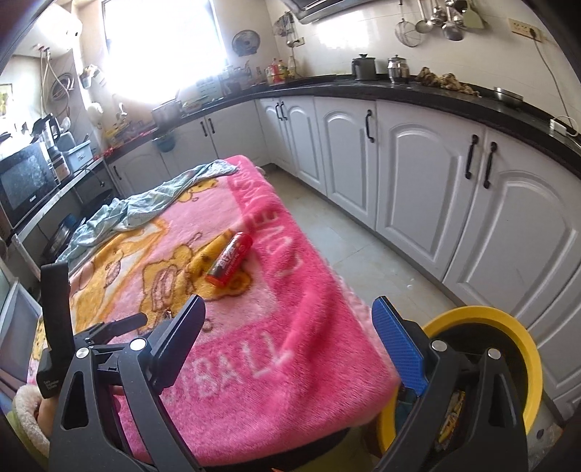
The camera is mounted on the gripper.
Operator: How wide do my fingers need to spread to hold the red can near (220, 272)? Answer in meters.
Robot: 0.032
Operator: What's the camera depth reading for the red can near (220, 272)? Answer in meters.
Robot: 0.294
